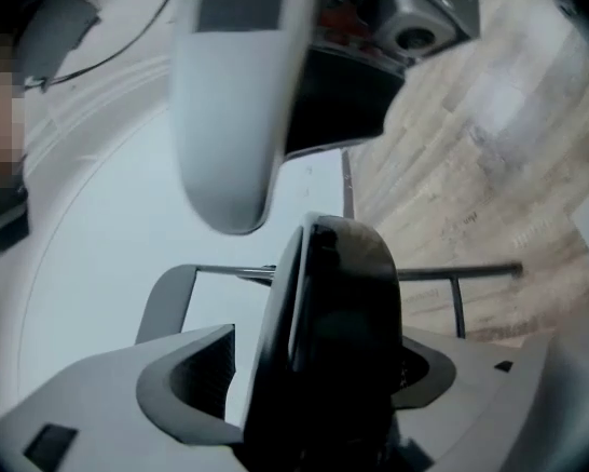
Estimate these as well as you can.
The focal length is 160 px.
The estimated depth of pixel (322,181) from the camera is 44.7 in.
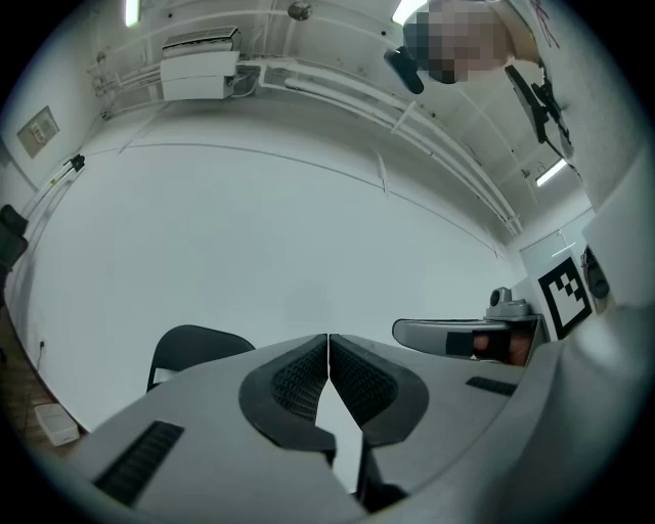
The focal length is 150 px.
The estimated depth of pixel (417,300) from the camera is 35.9 in.
